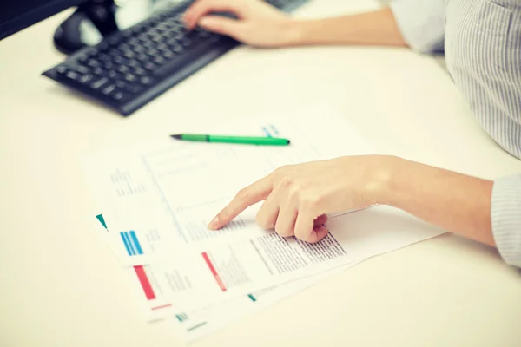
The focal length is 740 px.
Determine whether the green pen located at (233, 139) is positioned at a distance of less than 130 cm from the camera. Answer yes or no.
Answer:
yes
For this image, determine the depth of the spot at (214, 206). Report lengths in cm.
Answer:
76.5
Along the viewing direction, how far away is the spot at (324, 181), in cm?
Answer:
74.0
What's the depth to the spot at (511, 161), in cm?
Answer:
80.8
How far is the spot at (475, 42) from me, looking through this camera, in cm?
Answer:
81.2
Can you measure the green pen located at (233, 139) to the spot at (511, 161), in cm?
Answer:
31.0
